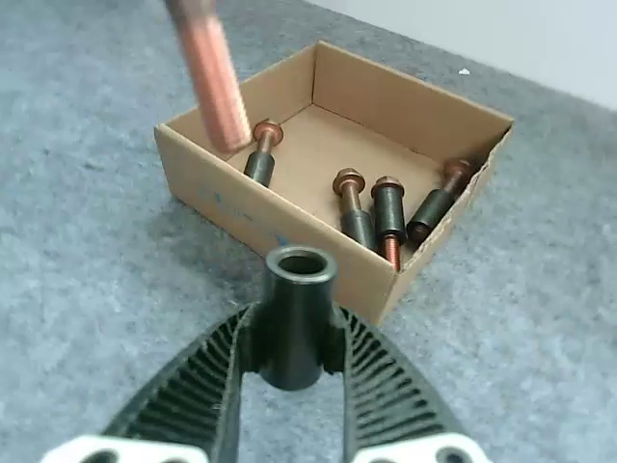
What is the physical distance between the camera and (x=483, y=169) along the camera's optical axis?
0.783ft

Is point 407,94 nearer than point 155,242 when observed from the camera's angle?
No

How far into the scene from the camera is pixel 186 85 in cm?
35.9

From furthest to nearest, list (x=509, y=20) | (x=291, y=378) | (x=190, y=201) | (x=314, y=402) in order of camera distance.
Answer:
(x=509, y=20)
(x=190, y=201)
(x=314, y=402)
(x=291, y=378)

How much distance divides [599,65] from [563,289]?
0.772 ft

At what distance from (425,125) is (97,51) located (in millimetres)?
297

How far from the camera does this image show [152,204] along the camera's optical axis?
10.48 inches

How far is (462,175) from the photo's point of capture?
284mm

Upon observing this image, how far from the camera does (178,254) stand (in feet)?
0.796

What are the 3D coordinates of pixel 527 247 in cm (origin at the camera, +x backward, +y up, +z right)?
(-26.6, -0.9, 12.7)

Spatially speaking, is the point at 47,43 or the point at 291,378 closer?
the point at 291,378

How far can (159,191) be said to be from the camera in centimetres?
27.5

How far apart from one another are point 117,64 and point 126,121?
8.8 cm

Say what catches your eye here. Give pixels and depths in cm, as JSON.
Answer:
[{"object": "sleeve", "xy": [300, 309], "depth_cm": 10.7}]

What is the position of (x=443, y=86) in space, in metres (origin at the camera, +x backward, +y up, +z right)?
(-0.386, 0.129, 0.110)

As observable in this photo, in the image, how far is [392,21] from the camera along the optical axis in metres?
0.451

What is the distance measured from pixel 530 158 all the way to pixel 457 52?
16.3 cm

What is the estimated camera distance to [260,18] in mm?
448
